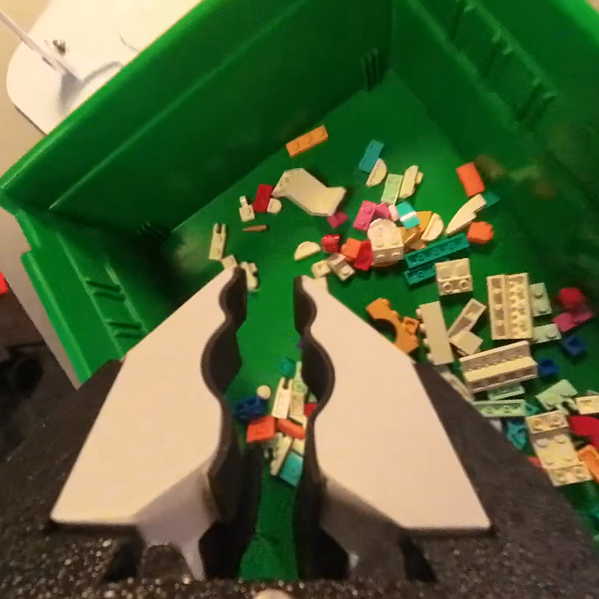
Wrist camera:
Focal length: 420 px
(1) Does the point at (374, 279) sit beyond the 0.35m mark from the camera?
A: Yes B: No
Solution: B
(2) Range to the point at (249, 576)?
A: 0.307m B: 0.516m C: 0.183m D: 0.866m
Solution: C
(3) Compute the depth of the point at (270, 526) in camera coordinates.
A: 0.057m B: 0.425m C: 0.111m D: 0.217m
Solution: D
